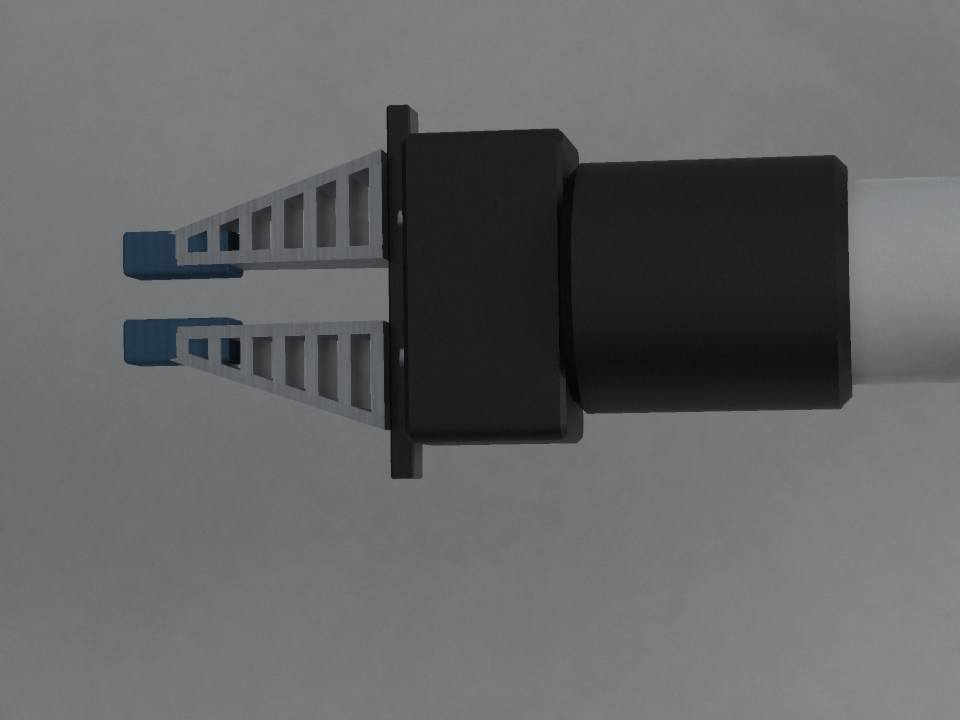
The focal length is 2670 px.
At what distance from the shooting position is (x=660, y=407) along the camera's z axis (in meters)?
0.654

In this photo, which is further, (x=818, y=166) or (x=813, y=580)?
(x=813, y=580)

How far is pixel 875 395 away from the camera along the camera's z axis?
86.7 centimetres

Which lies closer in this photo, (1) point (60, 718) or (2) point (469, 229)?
(2) point (469, 229)

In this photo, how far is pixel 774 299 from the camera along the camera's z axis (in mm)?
628

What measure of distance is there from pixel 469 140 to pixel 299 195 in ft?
0.154

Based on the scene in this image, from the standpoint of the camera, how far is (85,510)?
2.789 feet

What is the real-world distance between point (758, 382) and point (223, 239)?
14.0cm

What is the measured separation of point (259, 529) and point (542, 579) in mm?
91

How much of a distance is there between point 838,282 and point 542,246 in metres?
0.073

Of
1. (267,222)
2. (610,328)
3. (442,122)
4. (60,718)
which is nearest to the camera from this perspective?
(610,328)

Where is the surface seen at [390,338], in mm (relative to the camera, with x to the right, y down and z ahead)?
(-22, -5, 666)

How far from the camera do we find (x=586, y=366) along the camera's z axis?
641 mm

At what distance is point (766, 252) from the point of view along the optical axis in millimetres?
629

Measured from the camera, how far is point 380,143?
0.921 meters

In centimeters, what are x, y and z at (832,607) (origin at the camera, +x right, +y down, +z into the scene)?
(10.9, 7.7, 82.9)

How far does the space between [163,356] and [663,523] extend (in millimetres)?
227

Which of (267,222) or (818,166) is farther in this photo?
(267,222)

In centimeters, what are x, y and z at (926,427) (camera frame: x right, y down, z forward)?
(14.4, 2.2, 86.1)

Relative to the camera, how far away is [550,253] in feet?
2.122

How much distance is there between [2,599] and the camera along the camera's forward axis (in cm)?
83.4

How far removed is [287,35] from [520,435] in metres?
0.336

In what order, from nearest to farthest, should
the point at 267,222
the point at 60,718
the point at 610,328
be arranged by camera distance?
1. the point at 610,328
2. the point at 267,222
3. the point at 60,718
